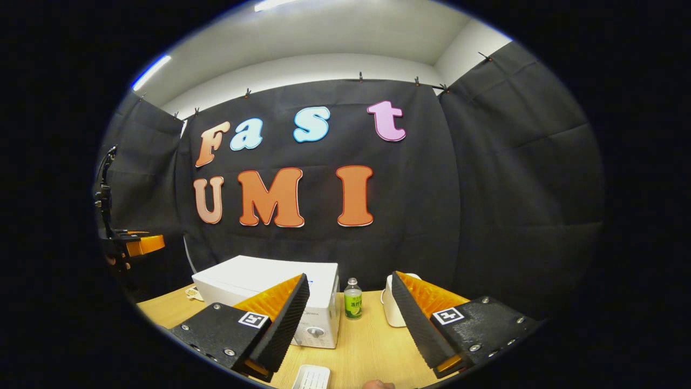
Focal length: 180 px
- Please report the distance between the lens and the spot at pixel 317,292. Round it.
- About 36 centimeters
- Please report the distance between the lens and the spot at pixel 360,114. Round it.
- About 83 centimeters
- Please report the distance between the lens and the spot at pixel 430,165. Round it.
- About 81 centimeters
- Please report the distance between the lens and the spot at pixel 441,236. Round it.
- About 77 centimeters
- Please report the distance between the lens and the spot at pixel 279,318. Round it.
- About 7 centimeters
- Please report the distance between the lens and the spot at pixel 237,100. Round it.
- About 84 centimeters
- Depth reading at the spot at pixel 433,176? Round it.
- About 81 centimeters
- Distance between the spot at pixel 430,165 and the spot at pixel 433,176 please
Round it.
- About 7 centimeters
